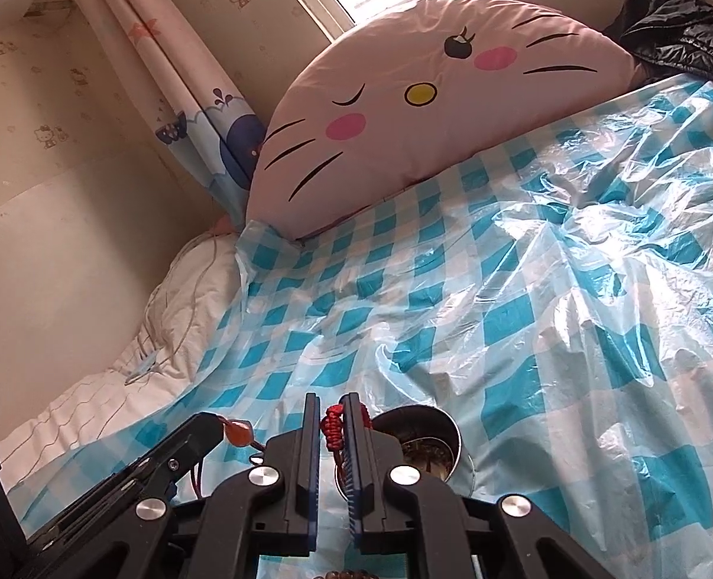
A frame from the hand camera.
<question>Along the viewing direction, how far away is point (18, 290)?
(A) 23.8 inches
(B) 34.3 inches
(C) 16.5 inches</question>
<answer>A</answer>
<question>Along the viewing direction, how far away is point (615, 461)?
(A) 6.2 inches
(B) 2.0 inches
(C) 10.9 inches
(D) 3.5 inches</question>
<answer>A</answer>
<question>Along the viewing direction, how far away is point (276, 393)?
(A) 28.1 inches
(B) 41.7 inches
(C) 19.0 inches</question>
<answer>C</answer>
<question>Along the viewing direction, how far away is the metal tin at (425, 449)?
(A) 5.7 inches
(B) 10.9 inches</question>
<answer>B</answer>
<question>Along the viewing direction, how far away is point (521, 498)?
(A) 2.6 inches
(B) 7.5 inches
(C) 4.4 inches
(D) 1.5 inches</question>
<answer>A</answer>
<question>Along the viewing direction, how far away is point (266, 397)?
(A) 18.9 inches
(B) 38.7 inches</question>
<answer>A</answer>
